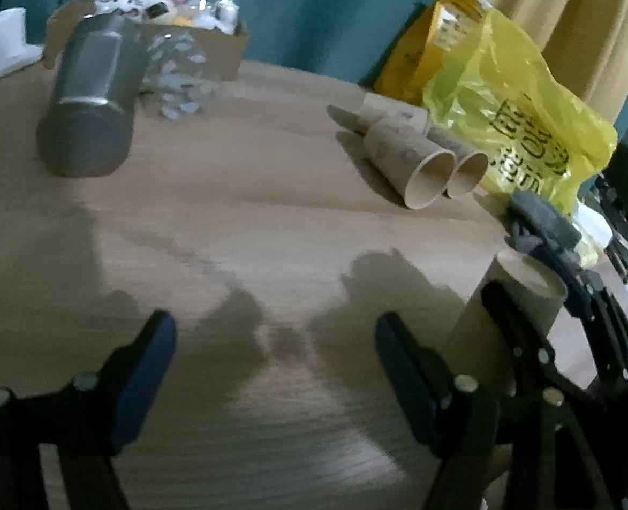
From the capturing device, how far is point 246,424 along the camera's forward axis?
143mm

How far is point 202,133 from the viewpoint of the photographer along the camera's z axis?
27.7 centimetres

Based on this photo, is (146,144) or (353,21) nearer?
(146,144)

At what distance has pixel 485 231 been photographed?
366 millimetres

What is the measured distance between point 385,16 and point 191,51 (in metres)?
0.370

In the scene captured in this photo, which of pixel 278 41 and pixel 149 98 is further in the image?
pixel 278 41

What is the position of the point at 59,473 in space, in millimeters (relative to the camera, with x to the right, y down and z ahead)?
(-106, 101, 87)

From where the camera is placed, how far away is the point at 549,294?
0.446ft

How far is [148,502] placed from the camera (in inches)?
3.90

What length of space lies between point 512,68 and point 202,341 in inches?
19.92

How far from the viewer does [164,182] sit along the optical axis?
221 mm

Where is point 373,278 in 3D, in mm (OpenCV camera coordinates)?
(45, 18, 241)

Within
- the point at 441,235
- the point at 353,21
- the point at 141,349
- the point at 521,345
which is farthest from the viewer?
the point at 353,21

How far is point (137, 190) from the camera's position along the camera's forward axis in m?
0.206

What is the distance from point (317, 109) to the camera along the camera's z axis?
0.403 meters

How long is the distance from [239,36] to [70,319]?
35.9 cm

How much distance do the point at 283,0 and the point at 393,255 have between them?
17.42 inches

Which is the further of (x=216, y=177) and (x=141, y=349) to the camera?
(x=216, y=177)

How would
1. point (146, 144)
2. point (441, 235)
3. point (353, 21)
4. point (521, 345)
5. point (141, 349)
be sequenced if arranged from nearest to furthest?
point (141, 349) < point (521, 345) < point (146, 144) < point (441, 235) < point (353, 21)

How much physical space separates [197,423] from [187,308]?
6.4 cm

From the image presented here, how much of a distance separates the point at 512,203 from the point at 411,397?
0.376 metres

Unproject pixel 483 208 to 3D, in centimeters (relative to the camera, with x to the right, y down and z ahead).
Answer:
(23.4, -5.9, 40.5)

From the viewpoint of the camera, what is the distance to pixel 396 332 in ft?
0.345
